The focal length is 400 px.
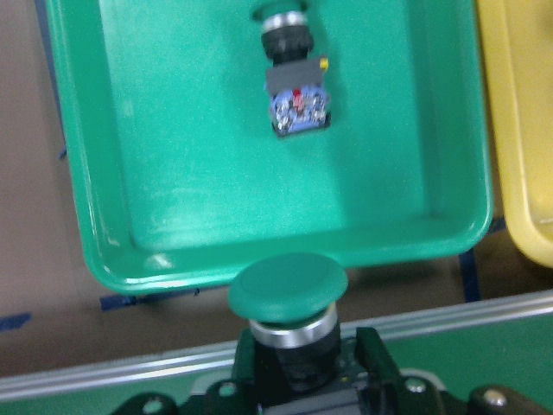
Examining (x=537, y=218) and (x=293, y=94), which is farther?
(x=537, y=218)

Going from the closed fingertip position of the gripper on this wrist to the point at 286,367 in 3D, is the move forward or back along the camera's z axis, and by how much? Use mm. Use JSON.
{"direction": "back", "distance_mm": 36}

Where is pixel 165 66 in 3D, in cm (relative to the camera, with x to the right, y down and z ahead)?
(-7.4, -9.3, 26.4)

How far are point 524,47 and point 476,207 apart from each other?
4.28 inches

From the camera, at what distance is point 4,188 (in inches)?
10.82

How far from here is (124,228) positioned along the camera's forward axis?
26.6cm

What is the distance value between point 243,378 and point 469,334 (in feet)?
0.445

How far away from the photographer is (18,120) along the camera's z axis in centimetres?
27.1

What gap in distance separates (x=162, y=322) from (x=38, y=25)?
8.50 inches

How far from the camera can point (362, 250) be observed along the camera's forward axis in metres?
0.245

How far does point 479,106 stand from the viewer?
0.237m

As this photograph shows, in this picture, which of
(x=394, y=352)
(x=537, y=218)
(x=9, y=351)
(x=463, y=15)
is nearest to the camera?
(x=394, y=352)

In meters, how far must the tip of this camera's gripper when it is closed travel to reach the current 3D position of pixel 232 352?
0.068

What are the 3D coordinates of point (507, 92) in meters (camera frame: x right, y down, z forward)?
(0.132, -0.066, 0.231)

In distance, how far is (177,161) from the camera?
0.267 metres

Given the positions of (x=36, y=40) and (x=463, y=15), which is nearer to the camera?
(x=463, y=15)

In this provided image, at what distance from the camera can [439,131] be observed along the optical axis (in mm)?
256

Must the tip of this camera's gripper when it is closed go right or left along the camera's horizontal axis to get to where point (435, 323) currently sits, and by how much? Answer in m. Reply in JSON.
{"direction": "right", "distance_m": 0.069}

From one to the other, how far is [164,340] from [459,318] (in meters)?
0.189

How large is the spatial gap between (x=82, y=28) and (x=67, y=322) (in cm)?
19.7

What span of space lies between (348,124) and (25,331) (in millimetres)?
265

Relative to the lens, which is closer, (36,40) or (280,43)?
(280,43)

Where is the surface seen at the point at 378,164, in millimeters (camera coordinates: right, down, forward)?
(65, -28, 263)

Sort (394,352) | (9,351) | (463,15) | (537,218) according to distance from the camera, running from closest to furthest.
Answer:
(394,352) < (463,15) < (537,218) < (9,351)

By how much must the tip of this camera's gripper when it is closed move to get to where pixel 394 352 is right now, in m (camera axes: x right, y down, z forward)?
(0.047, 0.015, 0.043)

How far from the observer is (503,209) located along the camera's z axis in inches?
9.65

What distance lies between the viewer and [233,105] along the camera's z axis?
0.869 feet
